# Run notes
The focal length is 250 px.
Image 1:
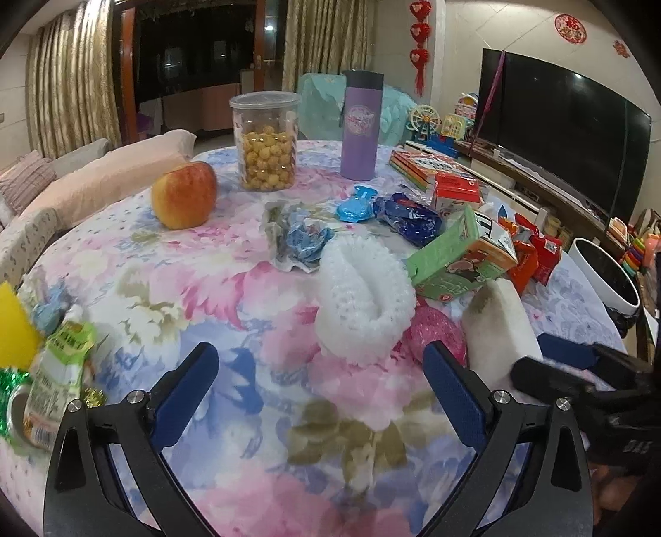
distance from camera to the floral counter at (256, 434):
4.7 inches
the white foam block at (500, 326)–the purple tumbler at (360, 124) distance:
13.8 inches
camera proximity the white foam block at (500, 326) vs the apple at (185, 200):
the white foam block
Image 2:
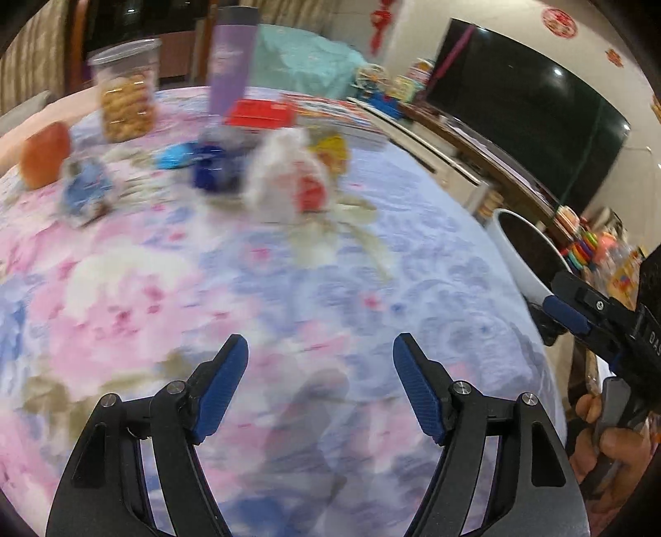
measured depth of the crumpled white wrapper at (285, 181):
6.5 inches
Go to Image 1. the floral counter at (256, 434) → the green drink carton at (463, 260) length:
6.6 inches
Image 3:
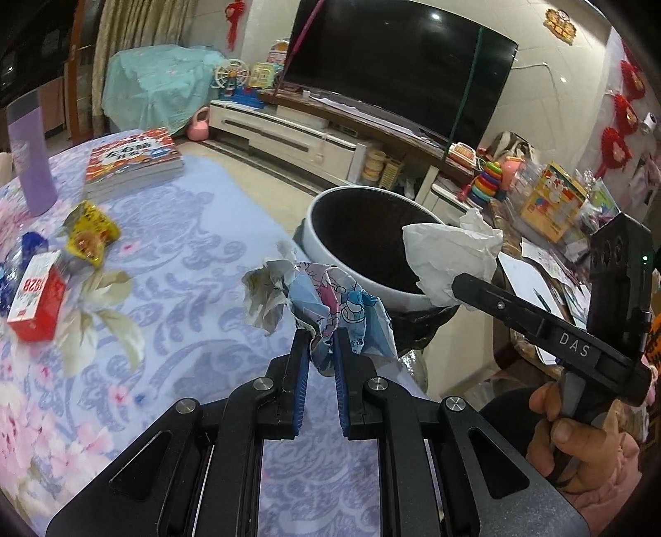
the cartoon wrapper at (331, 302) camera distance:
4.7 inches
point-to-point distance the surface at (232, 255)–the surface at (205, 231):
1.9 inches
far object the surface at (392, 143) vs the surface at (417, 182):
the surface at (417, 182)
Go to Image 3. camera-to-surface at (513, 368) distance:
12.0 inches
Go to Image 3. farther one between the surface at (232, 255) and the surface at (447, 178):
the surface at (447, 178)
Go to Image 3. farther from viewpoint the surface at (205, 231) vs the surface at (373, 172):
the surface at (373, 172)
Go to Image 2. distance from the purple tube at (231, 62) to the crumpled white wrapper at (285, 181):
10.2 inches
